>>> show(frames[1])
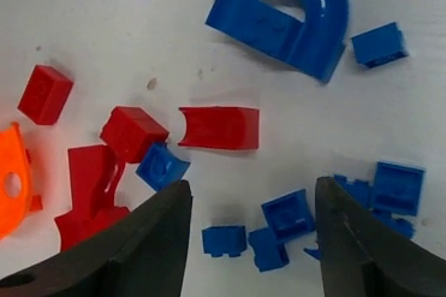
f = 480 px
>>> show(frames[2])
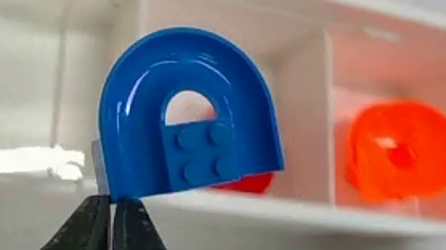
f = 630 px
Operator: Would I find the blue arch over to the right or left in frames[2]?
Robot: Left.
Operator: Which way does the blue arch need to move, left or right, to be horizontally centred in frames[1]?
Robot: Left.
